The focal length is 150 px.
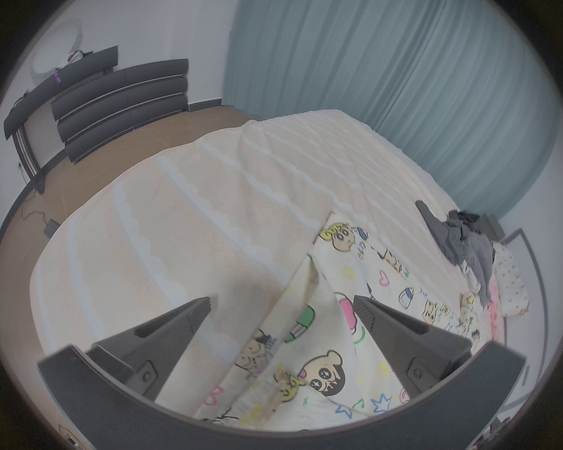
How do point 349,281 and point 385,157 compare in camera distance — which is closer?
point 349,281

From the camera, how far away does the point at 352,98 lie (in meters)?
0.947

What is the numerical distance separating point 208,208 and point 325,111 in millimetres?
875

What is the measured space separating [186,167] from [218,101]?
1981 millimetres

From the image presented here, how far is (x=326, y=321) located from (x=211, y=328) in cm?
9.7

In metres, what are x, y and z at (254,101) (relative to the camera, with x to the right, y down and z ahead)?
(-0.289, -1.341, 1.355)

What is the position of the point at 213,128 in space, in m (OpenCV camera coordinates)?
(-0.592, -0.844, 1.119)

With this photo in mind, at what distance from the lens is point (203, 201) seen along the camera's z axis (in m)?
0.161

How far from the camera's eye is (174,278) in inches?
4.26

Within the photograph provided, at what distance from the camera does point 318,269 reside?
0.496 ft

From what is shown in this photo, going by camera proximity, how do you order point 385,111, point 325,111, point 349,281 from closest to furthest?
point 349,281, point 325,111, point 385,111

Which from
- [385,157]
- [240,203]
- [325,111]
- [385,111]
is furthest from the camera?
[385,111]

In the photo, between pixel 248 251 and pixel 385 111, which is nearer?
pixel 248 251

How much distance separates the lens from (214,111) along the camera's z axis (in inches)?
53.74

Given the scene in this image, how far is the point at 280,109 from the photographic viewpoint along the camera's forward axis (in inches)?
51.59

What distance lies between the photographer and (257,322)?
0.357 ft

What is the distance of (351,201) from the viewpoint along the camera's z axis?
239 mm

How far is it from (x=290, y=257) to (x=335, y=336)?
8.6cm

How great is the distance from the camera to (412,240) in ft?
0.788

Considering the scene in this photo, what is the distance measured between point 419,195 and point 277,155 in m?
0.495

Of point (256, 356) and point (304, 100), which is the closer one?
point (256, 356)

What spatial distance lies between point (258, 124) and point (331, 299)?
1.303ft

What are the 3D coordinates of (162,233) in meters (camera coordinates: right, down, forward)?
(-0.117, 0.009, 0.125)
